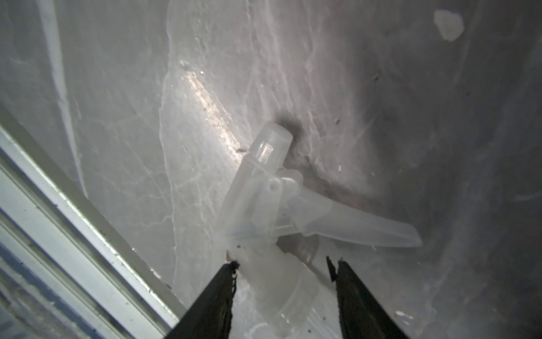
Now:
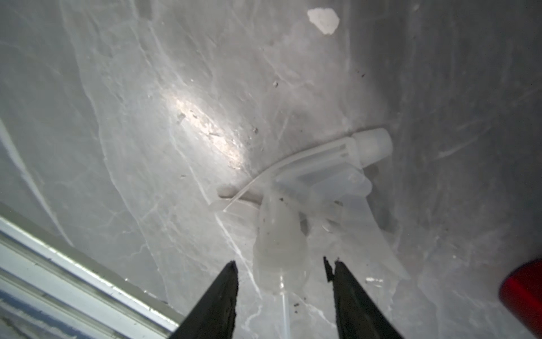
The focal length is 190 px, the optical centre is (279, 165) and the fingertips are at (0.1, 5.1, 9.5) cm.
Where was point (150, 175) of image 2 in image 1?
[205, 140]
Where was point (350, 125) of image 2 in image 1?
[436, 143]
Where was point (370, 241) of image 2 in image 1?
[414, 272]
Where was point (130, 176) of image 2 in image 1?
[182, 135]
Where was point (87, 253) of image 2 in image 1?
[101, 210]
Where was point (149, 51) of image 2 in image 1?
[254, 5]
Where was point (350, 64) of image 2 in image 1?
[459, 78]
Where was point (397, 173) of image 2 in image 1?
[466, 205]
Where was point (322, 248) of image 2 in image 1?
[361, 266]
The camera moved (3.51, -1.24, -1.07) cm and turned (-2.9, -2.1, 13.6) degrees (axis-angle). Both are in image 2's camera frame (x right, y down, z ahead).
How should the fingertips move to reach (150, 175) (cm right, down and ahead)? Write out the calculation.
Match in image 1: (205, 140)
Lens distortion: small
Corrected for the turn = (205, 140) rotated by (2.9, 2.1, -13.6) degrees = (208, 148)
Disparity in x = 208 - 150 = 58 px
Pixels from centre = 208 - 279 = -71 px
Depth = (focal length * move right - pixels from centre * move ahead) / disparity = (190 * 3.51 - (-71) * (-1.07)) / 58 = (666.9 - 75.97) / 58 = 590.93 / 58 = 10.2 cm
Right of the camera = (x - centre x) * depth / focal length = (150 - 279) * 10.2 / 190 = -6.9 cm
Down from the camera = (y - centre y) * depth / focal length = (175 - 165) * 10.2 / 190 = 0.5 cm
Offset = (right, down, depth) - fingertips = (-6.9, 0.5, 10.2) - (0.1, 5.1, 9.5) = (-7.0, -4.6, 0.7) cm
Between the fingers? no
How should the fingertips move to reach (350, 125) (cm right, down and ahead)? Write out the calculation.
Match in image 1: (436, 143)
Lens distortion: small
Corrected for the turn = (436, 143) rotated by (2.9, 2.1, -13.6) degrees = (439, 94)
Disparity in x = 439 - 350 = 89 px
Pixels from centre = 439 - 279 = 160 px
Depth = (focal length * move right - pixels from centre * move ahead) / disparity = (190 * 3.51 - 160 * (-1.07)) / 89 = (666.9 - (-171.2)) / 89 = 838.1 / 89 = 9.4 cm
Right of the camera: about 3.5 cm
Down from the camera: about -1.8 cm
Offset = (right, down, depth) - fingertips = (3.5, -1.8, 9.4) - (0.1, 5.1, 9.5) = (3.4, -6.9, -0.1) cm
Between the fingers? no
